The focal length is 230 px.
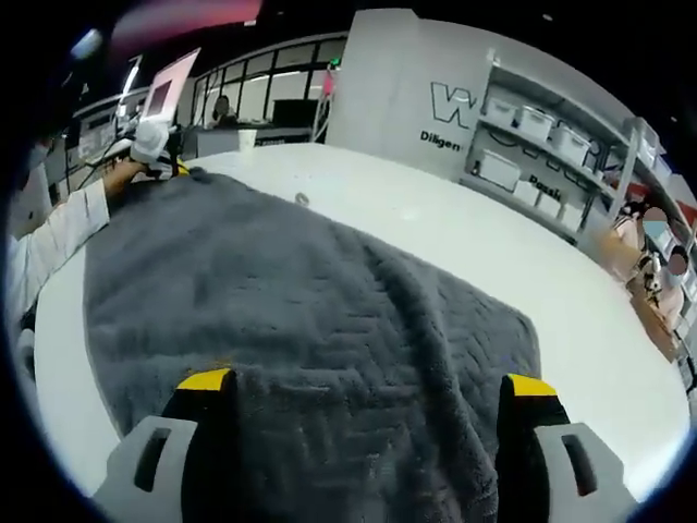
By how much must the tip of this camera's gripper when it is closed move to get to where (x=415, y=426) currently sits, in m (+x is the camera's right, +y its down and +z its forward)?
(0.021, 0.037, -0.014)

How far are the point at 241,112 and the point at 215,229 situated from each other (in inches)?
212.72

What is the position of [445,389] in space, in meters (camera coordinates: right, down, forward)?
(0.055, 0.076, 0.128)

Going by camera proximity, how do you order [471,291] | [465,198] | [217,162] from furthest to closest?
[465,198], [217,162], [471,291]

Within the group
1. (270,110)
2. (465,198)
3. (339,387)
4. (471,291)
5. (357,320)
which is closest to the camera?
(339,387)

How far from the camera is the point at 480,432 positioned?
110 millimetres

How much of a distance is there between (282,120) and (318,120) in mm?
1281

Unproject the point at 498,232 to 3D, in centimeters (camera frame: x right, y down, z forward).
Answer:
(31.4, -9.0, 45.7)

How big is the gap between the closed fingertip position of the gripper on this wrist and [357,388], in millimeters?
22

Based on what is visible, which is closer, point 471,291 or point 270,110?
point 471,291

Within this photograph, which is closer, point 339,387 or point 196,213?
point 339,387

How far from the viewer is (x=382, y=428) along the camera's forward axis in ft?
0.36

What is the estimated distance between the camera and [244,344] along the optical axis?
0.453 feet

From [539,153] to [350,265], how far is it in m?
2.67

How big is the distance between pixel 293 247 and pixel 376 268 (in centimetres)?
9.1

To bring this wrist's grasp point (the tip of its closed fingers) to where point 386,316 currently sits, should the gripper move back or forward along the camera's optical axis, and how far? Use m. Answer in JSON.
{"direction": "forward", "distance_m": 0.057}

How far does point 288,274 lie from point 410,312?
4.43 inches

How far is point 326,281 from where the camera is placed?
0.20 metres

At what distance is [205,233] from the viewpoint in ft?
0.75

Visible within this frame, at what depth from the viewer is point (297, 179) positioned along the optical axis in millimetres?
461

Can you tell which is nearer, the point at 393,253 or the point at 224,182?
the point at 393,253

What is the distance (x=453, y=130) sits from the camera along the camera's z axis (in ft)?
6.64

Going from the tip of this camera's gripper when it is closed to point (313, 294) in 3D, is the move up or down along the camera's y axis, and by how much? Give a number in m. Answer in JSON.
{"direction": "up", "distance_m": 0.036}

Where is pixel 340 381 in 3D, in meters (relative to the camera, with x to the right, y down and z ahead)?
(-0.013, 0.069, 0.132)

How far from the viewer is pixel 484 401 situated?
0.13 meters

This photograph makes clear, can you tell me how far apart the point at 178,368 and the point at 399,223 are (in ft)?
1.10

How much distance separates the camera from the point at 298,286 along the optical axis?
0.20m
